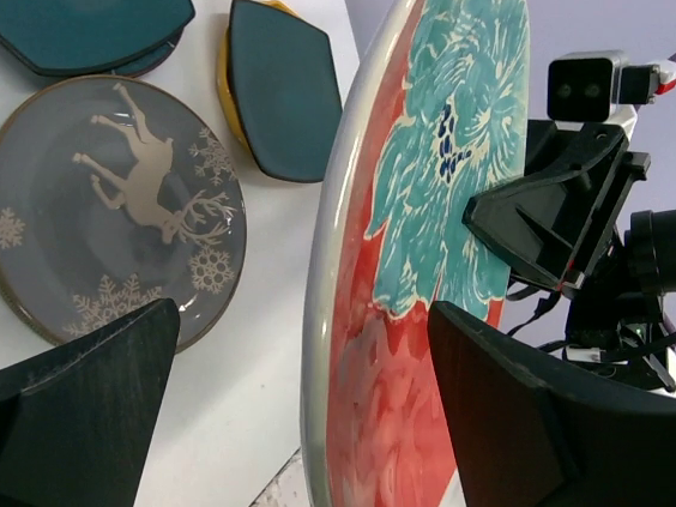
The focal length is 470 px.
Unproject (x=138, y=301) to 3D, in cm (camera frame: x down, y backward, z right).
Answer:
(3.6, -34.9, -15.1)

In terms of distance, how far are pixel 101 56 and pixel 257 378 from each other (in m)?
0.32

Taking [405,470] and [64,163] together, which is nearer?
[405,470]

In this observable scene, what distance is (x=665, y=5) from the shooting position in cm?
53.9

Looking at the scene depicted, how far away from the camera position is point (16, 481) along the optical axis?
0.230ft

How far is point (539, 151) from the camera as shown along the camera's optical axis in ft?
0.92

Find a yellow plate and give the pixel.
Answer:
[225,80]

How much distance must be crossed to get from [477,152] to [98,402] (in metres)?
0.18

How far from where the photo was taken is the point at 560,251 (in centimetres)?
26.3

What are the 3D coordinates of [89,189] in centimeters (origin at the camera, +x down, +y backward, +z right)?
(-4.5, -32.6, -17.7)

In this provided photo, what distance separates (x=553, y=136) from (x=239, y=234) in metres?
0.27

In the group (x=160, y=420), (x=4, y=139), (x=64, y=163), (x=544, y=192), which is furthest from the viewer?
(x=160, y=420)

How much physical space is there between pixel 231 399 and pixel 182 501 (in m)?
0.09

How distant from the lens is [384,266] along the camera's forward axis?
0.14m

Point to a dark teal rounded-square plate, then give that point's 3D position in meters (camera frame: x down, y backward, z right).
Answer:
(62,10), at (-0.164, -0.306, -0.185)

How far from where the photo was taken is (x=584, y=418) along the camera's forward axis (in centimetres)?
6.5

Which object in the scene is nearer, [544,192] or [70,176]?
[544,192]

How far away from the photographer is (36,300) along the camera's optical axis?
286mm

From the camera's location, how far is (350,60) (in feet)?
2.17
